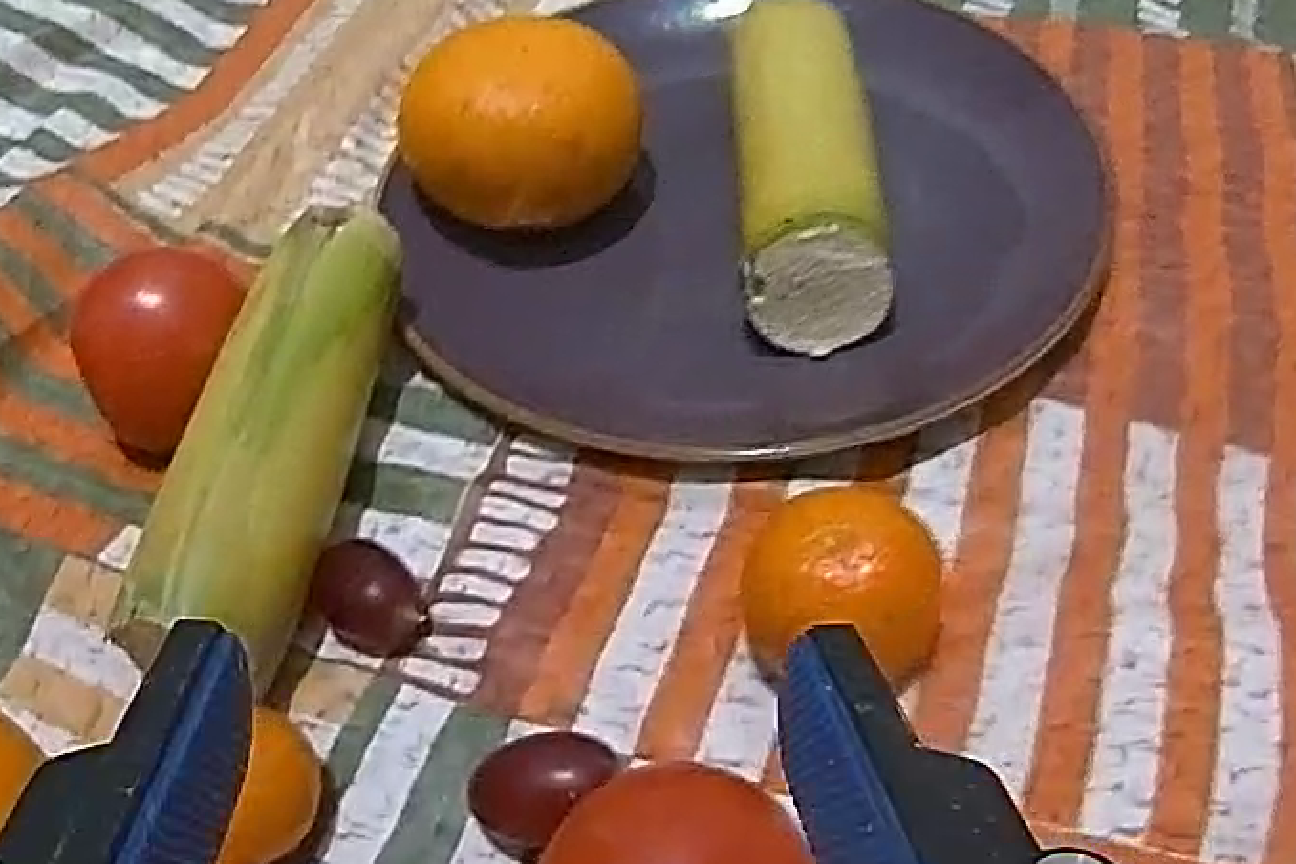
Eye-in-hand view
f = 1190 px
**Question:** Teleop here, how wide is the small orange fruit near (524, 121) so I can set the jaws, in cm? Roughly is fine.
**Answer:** Roughly 6 centimetres.

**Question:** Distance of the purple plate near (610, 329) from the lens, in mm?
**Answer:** Roughly 279 millimetres.

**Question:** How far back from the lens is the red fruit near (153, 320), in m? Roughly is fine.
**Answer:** The red fruit near (153, 320) sits about 0.26 metres away.

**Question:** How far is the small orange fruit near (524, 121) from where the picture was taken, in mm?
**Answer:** I'd say 287 millimetres.

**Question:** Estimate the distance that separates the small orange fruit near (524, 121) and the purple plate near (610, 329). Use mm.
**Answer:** Close to 56 millimetres.

